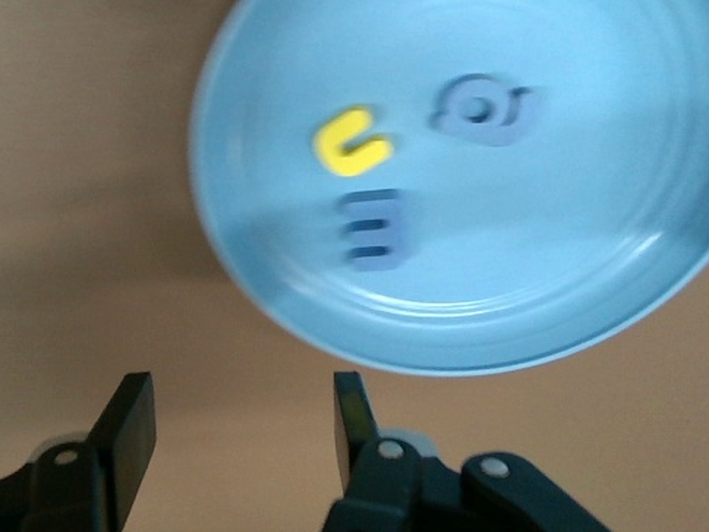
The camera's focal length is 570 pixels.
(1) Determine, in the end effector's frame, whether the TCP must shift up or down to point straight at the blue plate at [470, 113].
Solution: For pointing at the blue plate at [470, 113], the required vertical shift in the gripper frame is up.
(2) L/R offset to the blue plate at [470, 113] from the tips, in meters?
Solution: Roughly 0.082 m right for the blue plate at [470, 113].
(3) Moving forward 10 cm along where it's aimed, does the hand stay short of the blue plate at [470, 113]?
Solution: No.
